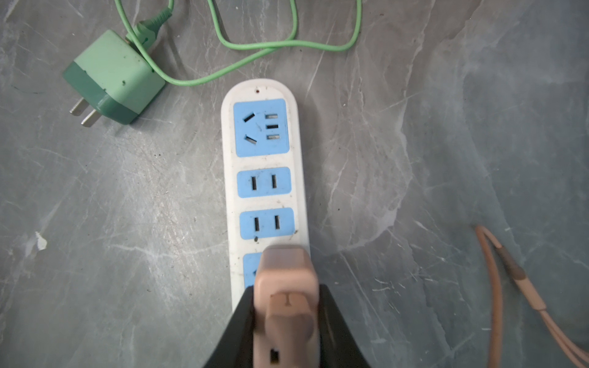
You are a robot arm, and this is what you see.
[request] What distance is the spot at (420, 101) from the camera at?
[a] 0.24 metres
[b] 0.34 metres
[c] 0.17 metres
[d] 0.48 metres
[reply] [c] 0.17 metres
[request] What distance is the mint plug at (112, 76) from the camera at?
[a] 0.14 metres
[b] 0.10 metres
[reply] [a] 0.14 metres
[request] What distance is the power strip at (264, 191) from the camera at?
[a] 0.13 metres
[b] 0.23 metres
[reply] [a] 0.13 metres
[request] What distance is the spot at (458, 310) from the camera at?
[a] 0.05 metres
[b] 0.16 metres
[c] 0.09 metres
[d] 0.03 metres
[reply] [b] 0.16 metres
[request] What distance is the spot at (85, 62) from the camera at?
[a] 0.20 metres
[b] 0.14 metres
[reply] [b] 0.14 metres
